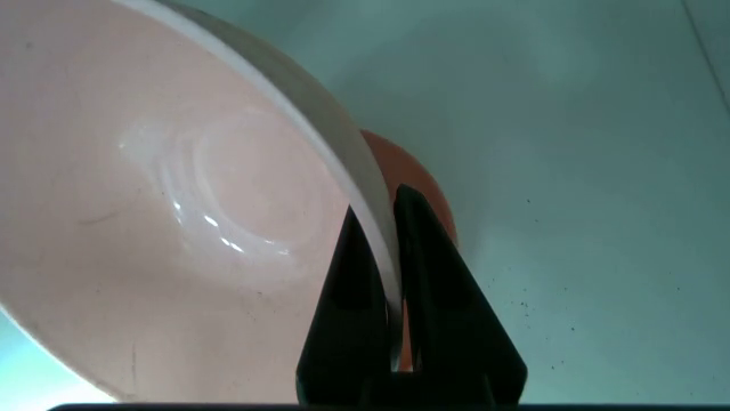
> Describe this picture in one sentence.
A black gripper grasps the rim of a pale pink bowl, with a reddish-brown rounded object partly hidden beneath it and a pale surface dotted with dark specks.
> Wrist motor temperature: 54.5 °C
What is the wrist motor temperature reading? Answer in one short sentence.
The wrist motor temperature is 54.5 °C.
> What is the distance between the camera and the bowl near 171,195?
15.7 cm
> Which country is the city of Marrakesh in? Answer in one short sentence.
Marrakesh is in Morocco.
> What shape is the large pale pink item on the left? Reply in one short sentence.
It is round and hollow, with a curved rim.
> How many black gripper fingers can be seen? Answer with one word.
Two
